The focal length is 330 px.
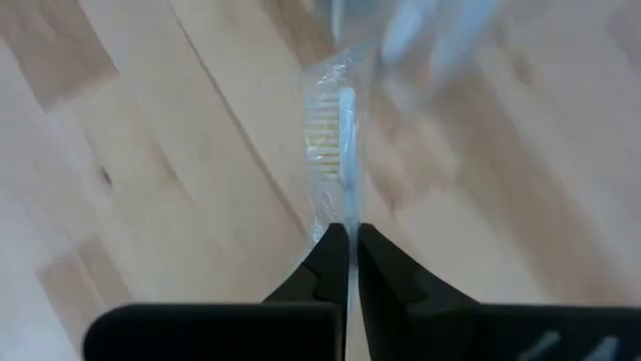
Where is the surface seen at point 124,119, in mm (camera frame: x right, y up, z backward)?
(-106, 34, -176)

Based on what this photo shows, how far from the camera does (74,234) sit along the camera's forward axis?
171mm

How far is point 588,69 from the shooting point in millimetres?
174

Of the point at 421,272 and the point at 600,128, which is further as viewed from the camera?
the point at 600,128

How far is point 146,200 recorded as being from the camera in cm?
17.2

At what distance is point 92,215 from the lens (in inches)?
6.77

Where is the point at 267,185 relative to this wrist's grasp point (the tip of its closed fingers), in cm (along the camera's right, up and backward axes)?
(-3.8, 1.7, -6.3)

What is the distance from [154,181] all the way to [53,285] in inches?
2.96

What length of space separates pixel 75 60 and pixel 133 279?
12.5 centimetres

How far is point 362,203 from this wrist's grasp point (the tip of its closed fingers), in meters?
0.06

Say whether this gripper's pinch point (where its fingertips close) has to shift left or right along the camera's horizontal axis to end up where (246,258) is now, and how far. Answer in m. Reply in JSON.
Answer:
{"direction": "left", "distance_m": 0.049}

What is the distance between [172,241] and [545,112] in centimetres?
20.9

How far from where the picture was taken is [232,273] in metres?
0.17

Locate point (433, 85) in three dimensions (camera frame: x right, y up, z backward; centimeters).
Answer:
(6.1, 5.2, -17.5)

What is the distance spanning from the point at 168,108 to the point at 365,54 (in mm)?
111

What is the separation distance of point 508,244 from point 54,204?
240mm

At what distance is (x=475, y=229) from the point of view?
0.17 m

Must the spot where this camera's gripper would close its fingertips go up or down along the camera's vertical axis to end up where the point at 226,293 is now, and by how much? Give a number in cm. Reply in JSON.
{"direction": "down", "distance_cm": 3.9}

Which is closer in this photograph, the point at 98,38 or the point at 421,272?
the point at 421,272

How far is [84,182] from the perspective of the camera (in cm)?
17.4

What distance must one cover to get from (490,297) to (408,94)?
113 millimetres

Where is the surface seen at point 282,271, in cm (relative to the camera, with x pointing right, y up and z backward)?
(-1.9, -4.6, -16.8)

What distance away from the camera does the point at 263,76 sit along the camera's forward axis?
177mm

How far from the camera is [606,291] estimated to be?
165 mm

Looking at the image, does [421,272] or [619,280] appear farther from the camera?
[619,280]
